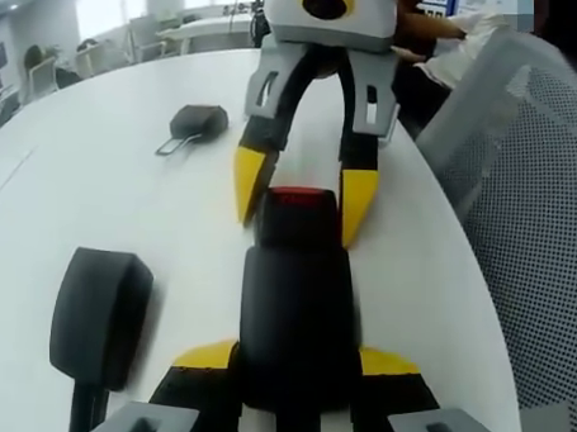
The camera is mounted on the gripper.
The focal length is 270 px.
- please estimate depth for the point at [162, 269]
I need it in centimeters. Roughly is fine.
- 15 cm
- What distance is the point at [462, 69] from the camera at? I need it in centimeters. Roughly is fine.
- 72 cm
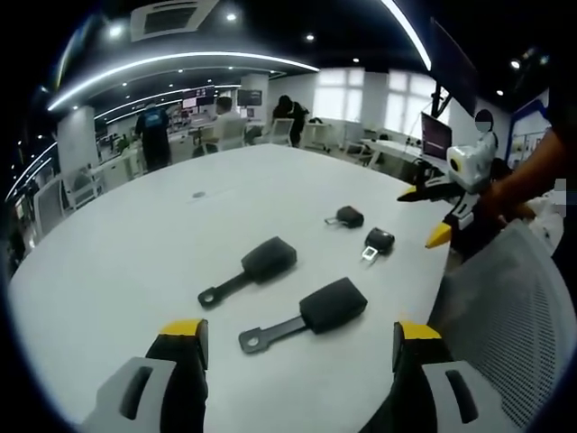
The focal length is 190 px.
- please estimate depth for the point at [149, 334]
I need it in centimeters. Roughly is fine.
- 16 cm
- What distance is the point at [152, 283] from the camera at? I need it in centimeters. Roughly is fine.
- 23 cm
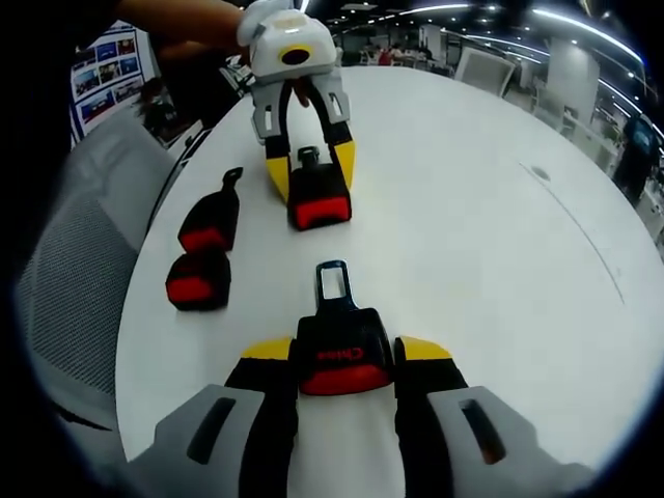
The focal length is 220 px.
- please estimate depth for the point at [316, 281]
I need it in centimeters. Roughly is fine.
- 16 cm
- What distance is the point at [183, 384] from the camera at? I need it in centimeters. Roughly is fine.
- 11 cm
